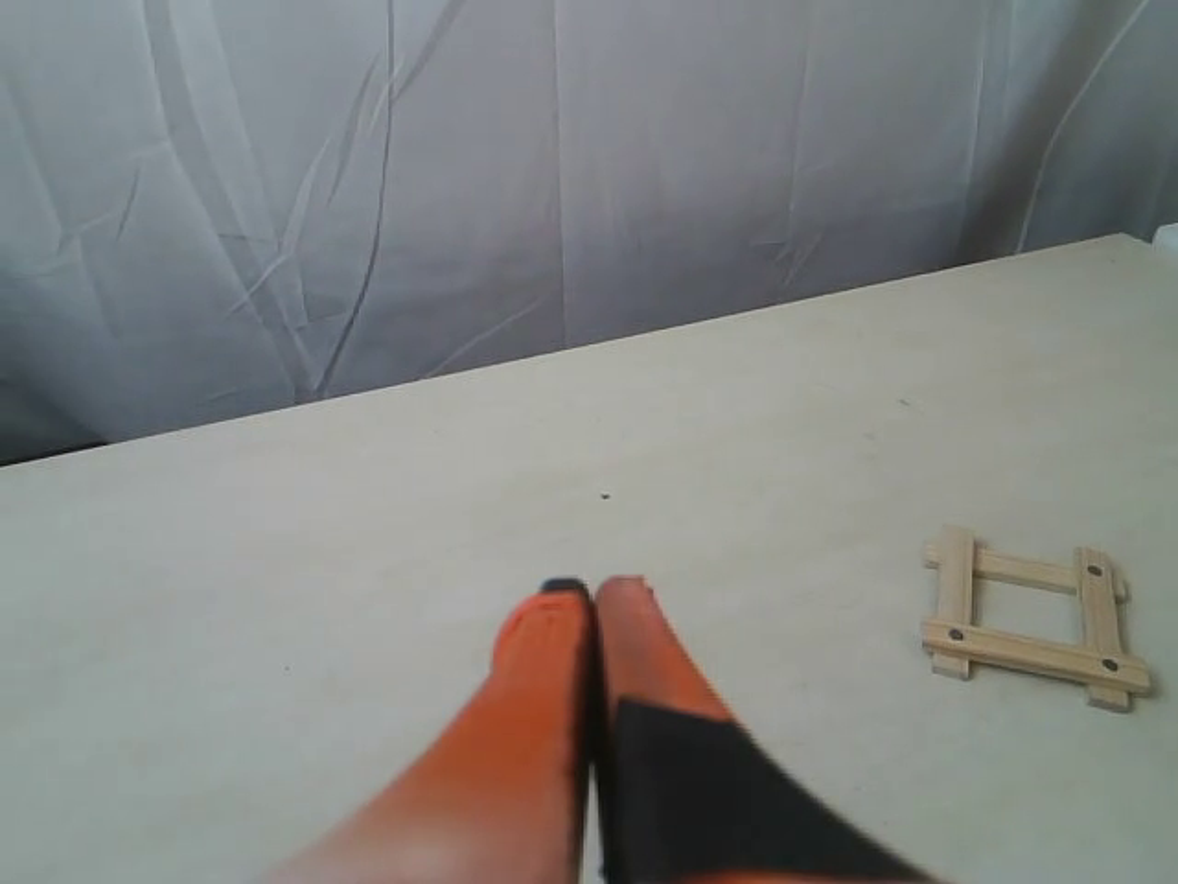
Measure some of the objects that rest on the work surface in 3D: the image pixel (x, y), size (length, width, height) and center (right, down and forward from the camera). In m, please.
- wooden square frame: [1110, 676], [0.108, 0.106, 0.015], [0.243, 0.095, 0.517] m

